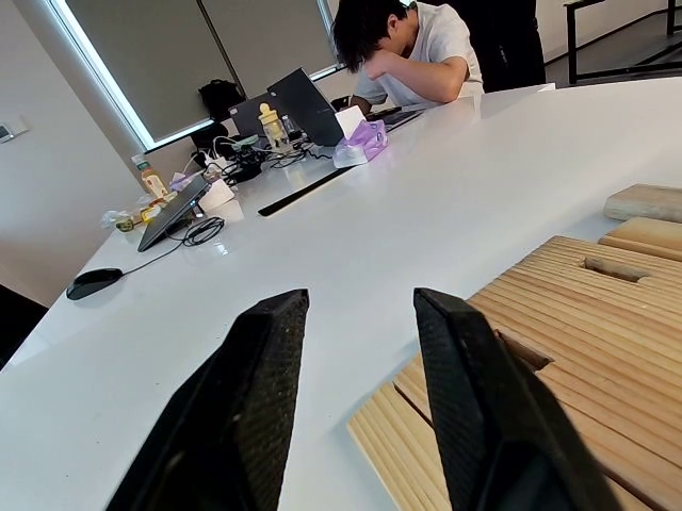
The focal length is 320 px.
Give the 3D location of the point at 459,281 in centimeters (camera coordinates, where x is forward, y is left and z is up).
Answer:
(28.5, -9.6, -0.5)

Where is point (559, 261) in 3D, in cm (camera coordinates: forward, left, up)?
(22.5, -14.5, 1.0)

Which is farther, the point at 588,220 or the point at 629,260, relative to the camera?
the point at 588,220

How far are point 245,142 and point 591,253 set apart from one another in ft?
4.141

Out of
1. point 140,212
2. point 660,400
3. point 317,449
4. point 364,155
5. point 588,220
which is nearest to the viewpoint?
point 660,400

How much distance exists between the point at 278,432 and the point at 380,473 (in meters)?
0.116

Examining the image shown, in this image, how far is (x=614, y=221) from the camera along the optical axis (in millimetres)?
276

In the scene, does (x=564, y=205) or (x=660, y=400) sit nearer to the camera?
(x=660, y=400)

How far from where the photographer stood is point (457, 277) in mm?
290

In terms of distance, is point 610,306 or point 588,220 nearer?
point 610,306

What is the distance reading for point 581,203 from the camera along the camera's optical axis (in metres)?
0.312

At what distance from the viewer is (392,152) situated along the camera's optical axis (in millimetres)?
722

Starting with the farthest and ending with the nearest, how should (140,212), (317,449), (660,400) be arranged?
(140,212) > (317,449) > (660,400)

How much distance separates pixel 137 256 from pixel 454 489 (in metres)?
0.867

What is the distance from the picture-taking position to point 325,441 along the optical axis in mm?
203

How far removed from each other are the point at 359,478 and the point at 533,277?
0.552 ft

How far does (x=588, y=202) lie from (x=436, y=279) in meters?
0.165

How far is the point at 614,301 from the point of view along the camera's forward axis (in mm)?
182

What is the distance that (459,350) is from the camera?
0.065 meters

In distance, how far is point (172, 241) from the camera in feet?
2.475

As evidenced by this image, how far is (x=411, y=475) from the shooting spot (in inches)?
6.08

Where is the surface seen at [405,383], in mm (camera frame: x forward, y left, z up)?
(195, -33, -65)

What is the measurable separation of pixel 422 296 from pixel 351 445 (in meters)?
0.142
